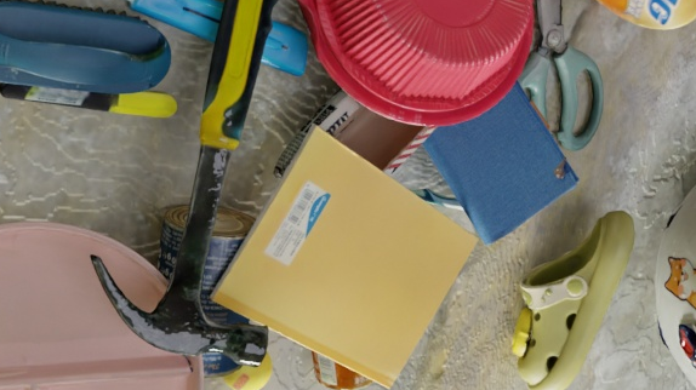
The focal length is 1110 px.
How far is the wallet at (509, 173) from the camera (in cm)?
92.7
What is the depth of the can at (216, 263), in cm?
82.3
